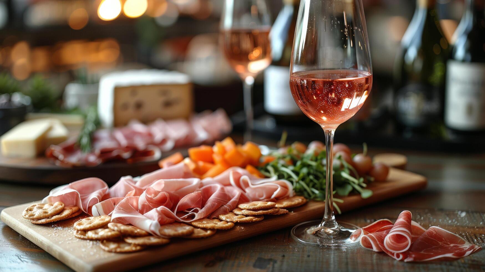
<question>What's the span of the block of cheese at <144, 96> along its longest direction?</question>
<answer>18.0 centimetres</answer>
<question>Sanity check: how long is the round cracker at <57, 216> really?</question>
<answer>5.3 centimetres</answer>
<question>How far back from the lens is the block of cheese at <144, 96>?</question>
<answer>135.5 centimetres</answer>
<question>Could you tell me how far apart the round cracker at <57, 216> and the block of cheese at <144, 96> really are?</question>
<answer>58.6 centimetres</answer>
